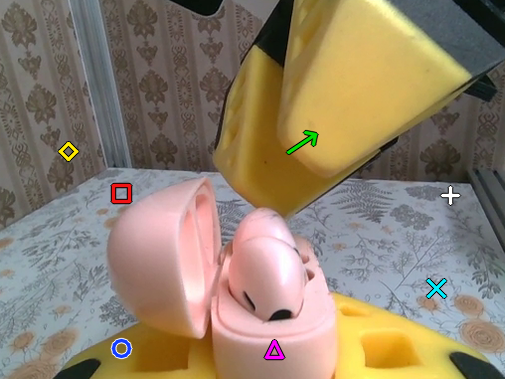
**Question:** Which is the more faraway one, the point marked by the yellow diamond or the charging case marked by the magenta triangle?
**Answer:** point marked by the yellow diamond

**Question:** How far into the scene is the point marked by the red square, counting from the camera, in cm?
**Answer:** 70.9

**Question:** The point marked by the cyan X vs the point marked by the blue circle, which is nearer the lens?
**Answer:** point marked by the blue circle

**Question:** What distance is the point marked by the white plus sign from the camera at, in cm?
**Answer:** 59.3

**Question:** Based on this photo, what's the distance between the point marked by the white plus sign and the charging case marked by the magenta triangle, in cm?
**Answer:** 62.1

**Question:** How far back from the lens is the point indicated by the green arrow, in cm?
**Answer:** 7.8

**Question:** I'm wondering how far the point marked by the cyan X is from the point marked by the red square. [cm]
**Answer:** 53.4

